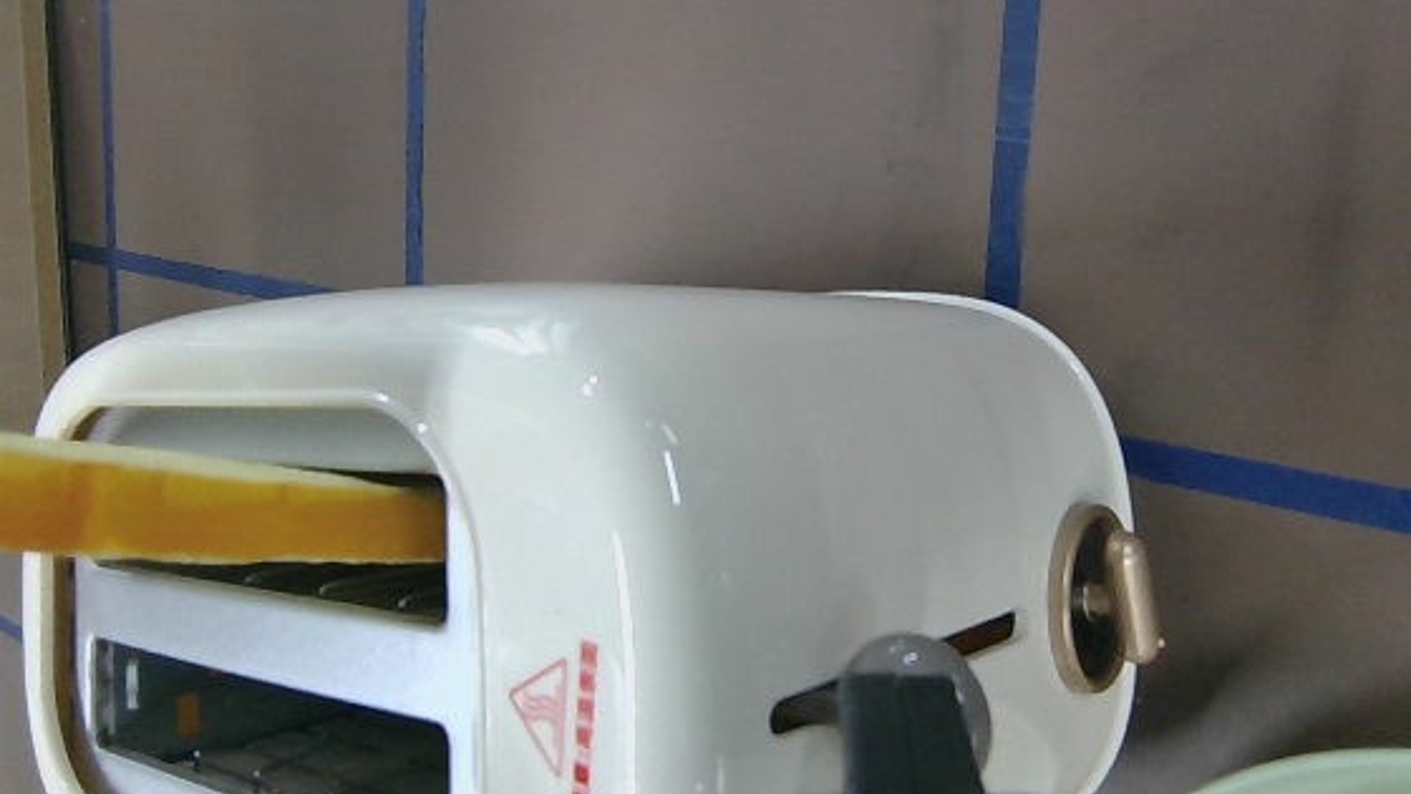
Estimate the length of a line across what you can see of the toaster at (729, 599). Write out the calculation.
Real size ≈ 25.3 cm
Endpoints: (27, 618), (1145, 588)
Size in pixels = √((1145 − 27)² + (618 − 588)²) = 1118 px
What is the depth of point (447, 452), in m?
0.185
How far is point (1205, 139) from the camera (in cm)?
27.6
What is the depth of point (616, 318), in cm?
18.4
